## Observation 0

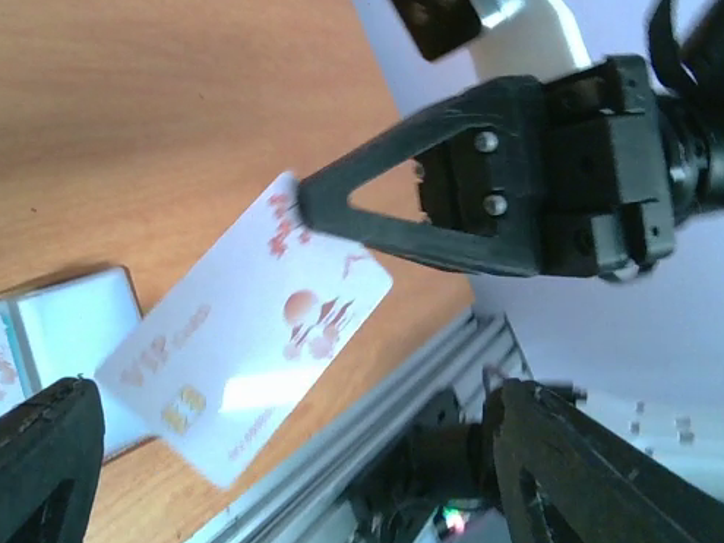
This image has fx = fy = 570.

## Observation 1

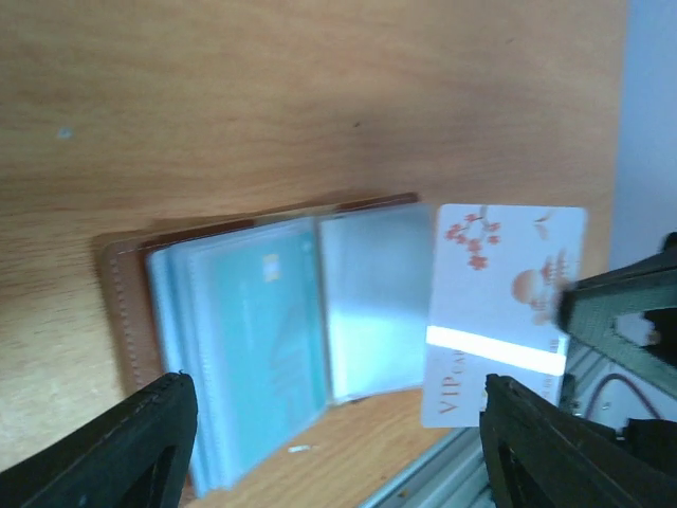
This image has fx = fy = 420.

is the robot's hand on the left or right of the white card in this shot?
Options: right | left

left

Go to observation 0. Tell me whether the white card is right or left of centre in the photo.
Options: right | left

left

